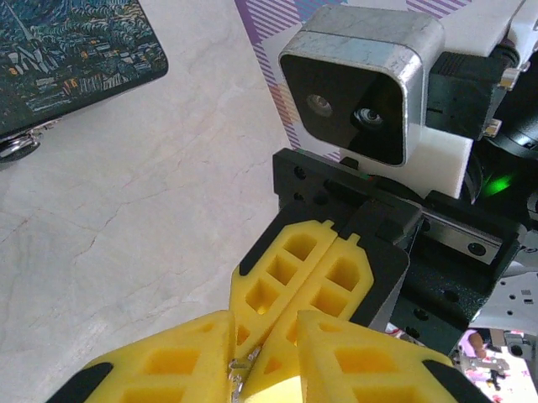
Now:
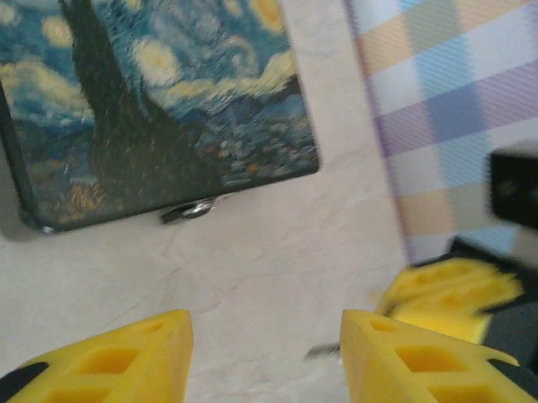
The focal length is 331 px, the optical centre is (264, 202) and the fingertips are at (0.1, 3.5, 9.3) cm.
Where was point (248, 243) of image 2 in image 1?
[112, 169]
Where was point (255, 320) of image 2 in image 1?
[141, 246]
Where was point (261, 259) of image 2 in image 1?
[134, 183]
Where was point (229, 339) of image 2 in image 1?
[117, 273]
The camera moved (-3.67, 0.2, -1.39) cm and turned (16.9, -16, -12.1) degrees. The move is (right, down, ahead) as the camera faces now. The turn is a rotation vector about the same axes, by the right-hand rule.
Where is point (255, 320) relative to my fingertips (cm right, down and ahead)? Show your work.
Same point in image 1: (141, 246)
Lens distortion: small
With the camera's turn undone = (141, 246) rotated by (-16.9, 16, 12.1) degrees = (217, 327)
Parallax in x = 217 - 255 = -38 px
Pixels from centre = 217 - 264 = -47 px
Depth = (focal length * move right - pixels from centre * move ahead) / parallax = (331 * (-3.67) - (-47) * (-1.39)) / (-38) = (-1214.77 - 65.33) / (-38) = -1280.1 / (-38) = 33.7 cm
Right of the camera = (x - centre x) * depth / focal length = (255 - 264) * 33.7 / 331 = -0.9 cm
Down from the camera = (y - centre y) * depth / focal length = (320 - 202) * 33.7 / 331 = 12.0 cm
From the fingertips = (right, down, depth) - fingertips = (-0.9, 12.0, 33.7) - (0.1, 3.5, 9.3) = (-1.0, 8.5, 24.4) cm
If I closed now, would that point be between the fingertips? no
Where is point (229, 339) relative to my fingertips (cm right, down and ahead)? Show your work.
Same point in image 1: (117, 273)
Lens distortion: small
With the camera's turn undone = (117, 273) rotated by (-16.9, 16, 12.1) degrees = (187, 349)
Parallax in x = 187 - 229 = -42 px
Pixels from centre = 187 - 264 = -77 px
Depth = (focal length * move right - pixels from centre * move ahead) / parallax = (331 * (-3.67) - (-77) * (-1.39)) / (-42) = (-1214.77 - 107.03) / (-42) = -1321.8 / (-42) = 31.5 cm
Right of the camera = (x - centre x) * depth / focal length = (229 - 264) * 31.5 / 331 = -3.3 cm
Down from the camera = (y - centre y) * depth / focal length = (339 - 202) * 31.5 / 331 = 13.0 cm
From the fingertips = (right, down, depth) - fingertips = (-3.3, 13.0, 31.5) - (0.1, 3.5, 9.3) = (-3.4, 9.5, 22.2) cm
If I closed now, would that point be between the fingertips? no
